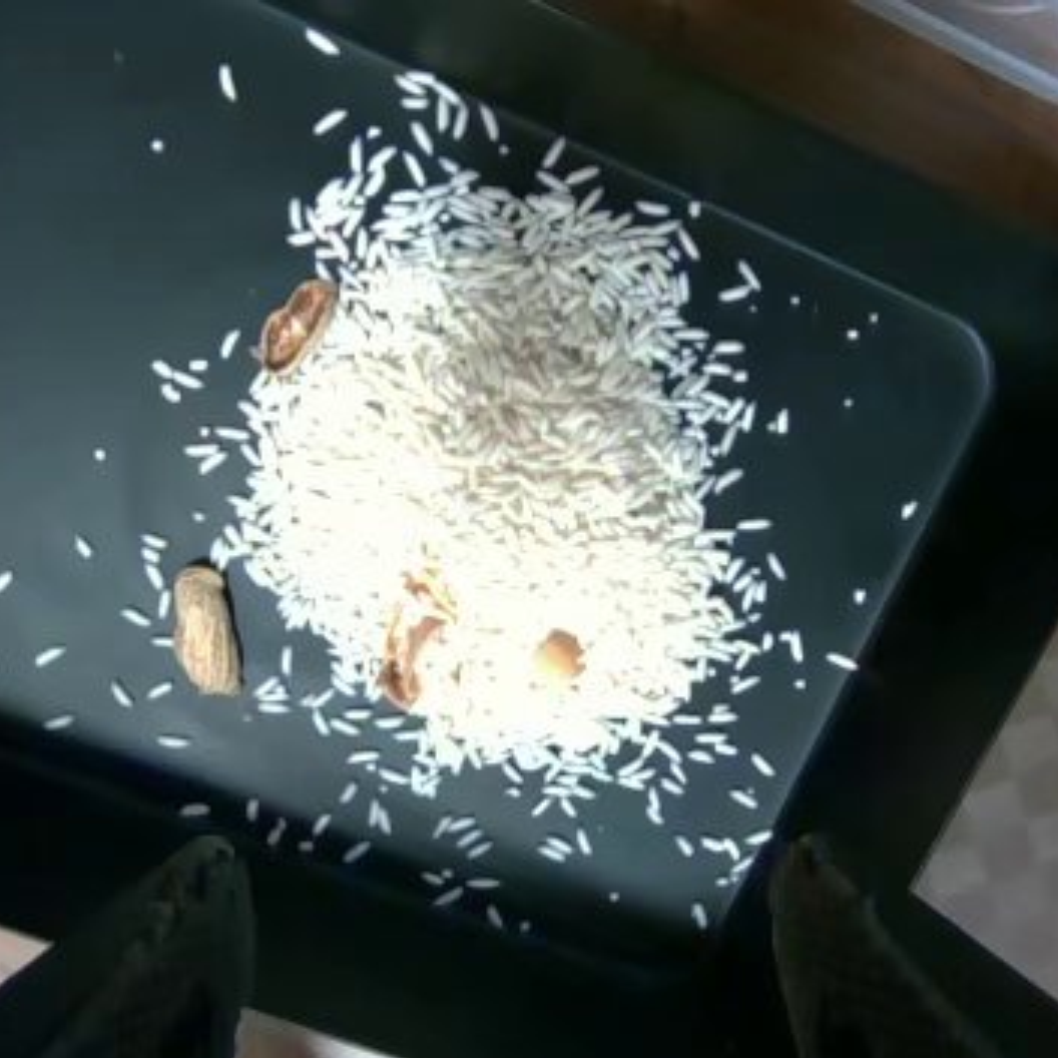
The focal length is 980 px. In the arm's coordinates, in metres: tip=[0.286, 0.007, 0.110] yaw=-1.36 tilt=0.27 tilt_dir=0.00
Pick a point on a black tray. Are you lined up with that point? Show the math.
Black tray: pixel (1002, 374)
Going straight down, the gripper lands at: (471, 603)
Error right in the picture: about 0.110 m
Error up in the picture: about 0.049 m
Picture right, in the arm's axes = (cos(yaw), sin(yaw)) = (cos(-1.36), sin(-1.36)) = (0.209, -0.978)
Picture up, in the arm's axes = (-sin(yaw), cos(yaw)) = (0.978, 0.209)
Move = error right * picture right + error up * picture up = 0.110 * (0.209, -0.978) + 0.049 * (0.978, 0.209) = (0.071, -0.097) m
Target = tip + move = (0.286, 0.007) + (0.071, -0.097) = (0.357, -0.090) m
Length of the move = sqrt(0.071^2 + (-0.097)^2) = 0.120 m
Lined up (within 0.02 m)? 0.120 >= 0.02, so no
